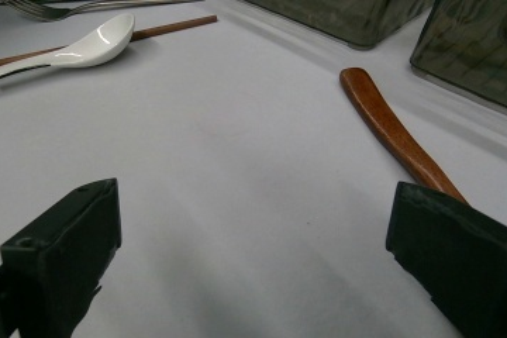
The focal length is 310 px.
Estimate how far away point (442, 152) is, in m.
0.146
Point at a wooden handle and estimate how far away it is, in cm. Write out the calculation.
Location: (393, 130)
Edge pixels: (388, 150), (409, 133)
Size in the image = sqrt((409 - 388)^2 + (150 - 133)^2) = 27 px
Actual size: about 1.3 cm
Depth = focal length * actual size / size in the image = 310 * 1.3 / 27 = 14.9 cm
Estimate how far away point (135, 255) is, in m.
0.132
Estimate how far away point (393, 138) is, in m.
0.149
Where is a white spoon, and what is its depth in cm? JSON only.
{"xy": [66, 52], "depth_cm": 22.2}
